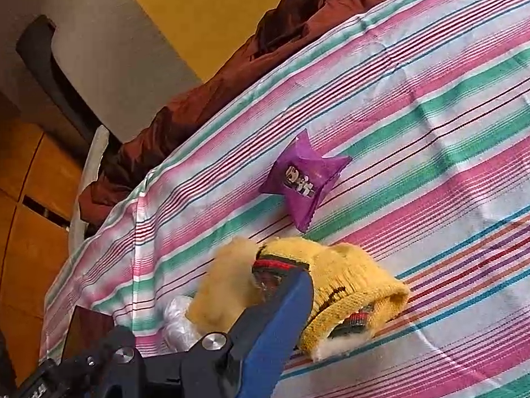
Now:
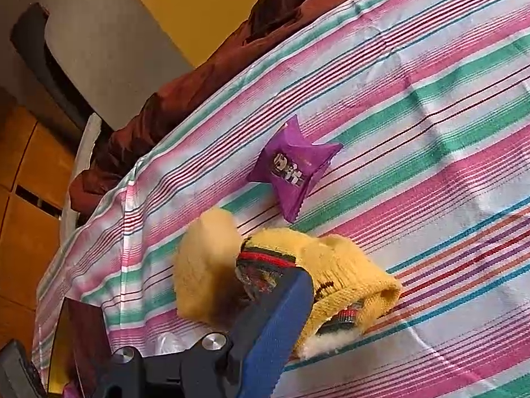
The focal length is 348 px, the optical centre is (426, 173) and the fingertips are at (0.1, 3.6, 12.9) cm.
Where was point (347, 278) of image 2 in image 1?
[358, 283]
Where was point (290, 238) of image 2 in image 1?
[303, 246]
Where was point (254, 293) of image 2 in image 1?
[268, 298]
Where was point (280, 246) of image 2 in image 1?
[294, 254]
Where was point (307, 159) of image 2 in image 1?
[318, 171]
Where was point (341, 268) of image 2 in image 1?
[352, 273]
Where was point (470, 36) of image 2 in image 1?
[473, 51]
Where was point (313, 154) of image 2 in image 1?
[324, 166]
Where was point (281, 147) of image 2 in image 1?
[292, 160]
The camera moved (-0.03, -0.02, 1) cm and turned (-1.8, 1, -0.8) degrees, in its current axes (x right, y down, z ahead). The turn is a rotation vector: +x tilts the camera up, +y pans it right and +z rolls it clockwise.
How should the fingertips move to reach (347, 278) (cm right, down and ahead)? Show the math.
In image 1: (358, 283)
Lens distortion: small
With the camera's turn undone = (358, 283) rotated by (1.8, -1, 0.8) degrees = (351, 270)
Parallax in y = 270 - 278 = -8 px, too small to triangulate
Depth by eye ≈ 14.5 cm
Right of the camera ≈ -3.4 cm
Down from the camera ≈ 4.6 cm
Offset = (right, down, depth) - fingertips = (-3.4, 4.6, 14.5) - (0.1, 3.6, 12.9) = (-3.5, 1.0, 1.6) cm
Between the fingers? maybe
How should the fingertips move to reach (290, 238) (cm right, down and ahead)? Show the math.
In image 1: (303, 246)
Lens distortion: small
With the camera's turn undone = (303, 246) rotated by (1.8, -1, 0.8) degrees = (296, 233)
Parallax in x = 296 - 290 = 6 px, too small to triangulate
Depth by eye ≈ 15.3 cm
Right of the camera ≈ -6.4 cm
Down from the camera ≈ 3.0 cm
Offset = (right, down, depth) - fingertips = (-6.4, 3.0, 15.3) - (0.1, 3.6, 12.9) = (-6.5, -0.6, 2.4) cm
Between the fingers? no
